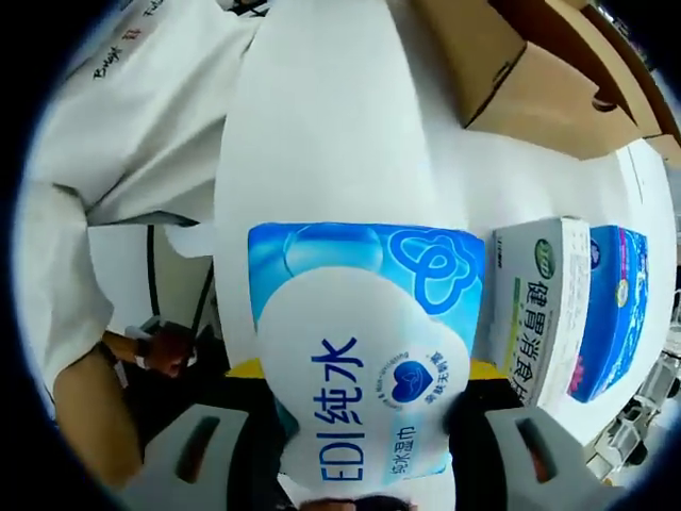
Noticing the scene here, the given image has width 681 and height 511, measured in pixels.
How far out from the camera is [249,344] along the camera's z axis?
140 mm

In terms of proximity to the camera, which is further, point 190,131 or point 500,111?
point 190,131

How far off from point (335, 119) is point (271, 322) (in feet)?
0.453

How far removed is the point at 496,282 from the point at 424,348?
3.91 inches

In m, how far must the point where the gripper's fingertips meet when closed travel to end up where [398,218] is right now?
0.082

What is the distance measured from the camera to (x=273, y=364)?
6.3cm

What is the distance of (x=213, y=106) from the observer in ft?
0.475

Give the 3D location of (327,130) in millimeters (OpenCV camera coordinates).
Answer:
(-21, -90, 136)

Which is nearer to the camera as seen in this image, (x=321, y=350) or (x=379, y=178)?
(x=321, y=350)

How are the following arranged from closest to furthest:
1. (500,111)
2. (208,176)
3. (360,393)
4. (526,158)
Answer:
(360,393), (500,111), (526,158), (208,176)

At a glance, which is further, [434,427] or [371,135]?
[371,135]

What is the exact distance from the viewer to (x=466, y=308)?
0.238 ft

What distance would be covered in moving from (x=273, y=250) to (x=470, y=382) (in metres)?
0.092

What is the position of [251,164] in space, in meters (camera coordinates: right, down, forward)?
(-0.076, -0.069, 0.139)

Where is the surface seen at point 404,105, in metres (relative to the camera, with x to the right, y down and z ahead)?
(0.035, -0.113, 0.133)

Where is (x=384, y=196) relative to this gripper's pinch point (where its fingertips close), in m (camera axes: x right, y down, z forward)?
(0.006, -0.095, 0.007)

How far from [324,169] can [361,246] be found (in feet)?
0.274

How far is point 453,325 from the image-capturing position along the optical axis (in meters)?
0.069

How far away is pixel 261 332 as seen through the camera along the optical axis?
6.7 cm

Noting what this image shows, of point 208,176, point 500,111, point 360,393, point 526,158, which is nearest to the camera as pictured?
point 360,393

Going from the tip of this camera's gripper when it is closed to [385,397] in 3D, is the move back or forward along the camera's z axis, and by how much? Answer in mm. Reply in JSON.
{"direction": "back", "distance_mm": 66}

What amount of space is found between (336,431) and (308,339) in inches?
1.42

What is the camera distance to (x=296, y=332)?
0.217 ft

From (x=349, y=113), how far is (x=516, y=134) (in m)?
0.129

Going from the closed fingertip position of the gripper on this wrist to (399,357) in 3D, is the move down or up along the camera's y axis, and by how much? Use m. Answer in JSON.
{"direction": "up", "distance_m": 0.025}

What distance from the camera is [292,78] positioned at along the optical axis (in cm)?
13.7

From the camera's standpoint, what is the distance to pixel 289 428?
0.203 ft
